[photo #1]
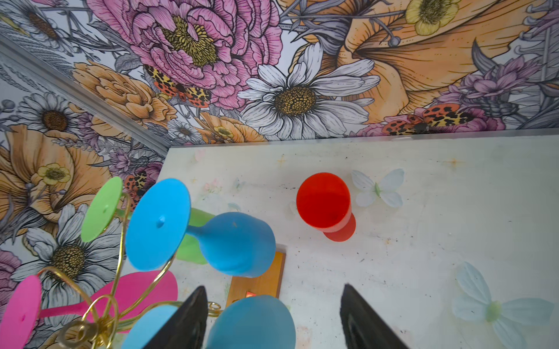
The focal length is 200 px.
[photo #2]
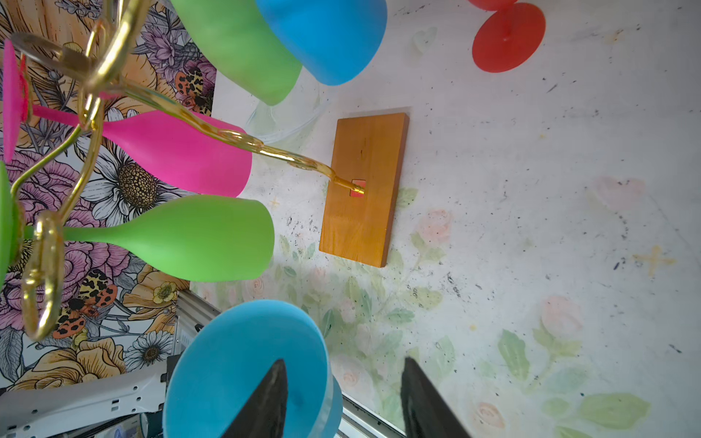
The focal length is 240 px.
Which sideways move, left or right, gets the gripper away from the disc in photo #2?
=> left
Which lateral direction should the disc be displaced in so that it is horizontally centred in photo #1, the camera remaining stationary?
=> right
